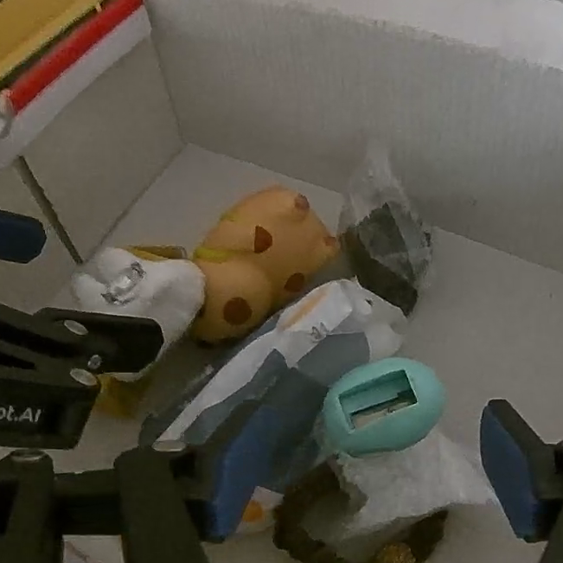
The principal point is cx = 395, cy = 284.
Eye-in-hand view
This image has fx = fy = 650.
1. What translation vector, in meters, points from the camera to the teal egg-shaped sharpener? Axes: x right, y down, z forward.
(0.003, 0.046, 0.202)
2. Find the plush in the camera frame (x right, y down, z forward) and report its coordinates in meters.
(-0.089, 0.011, 0.237)
